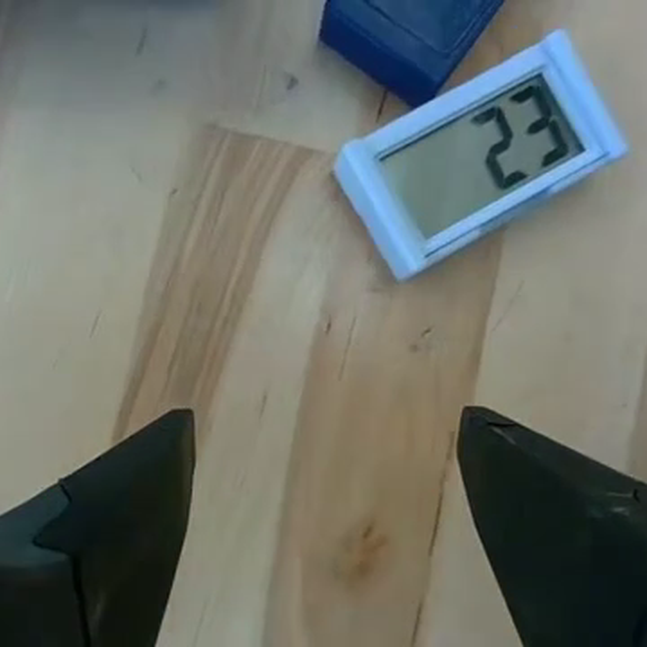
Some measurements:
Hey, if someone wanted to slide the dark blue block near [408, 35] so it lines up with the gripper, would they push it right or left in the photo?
Left
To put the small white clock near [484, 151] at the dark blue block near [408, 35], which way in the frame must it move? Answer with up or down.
Up
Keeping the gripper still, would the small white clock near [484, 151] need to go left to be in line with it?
Yep
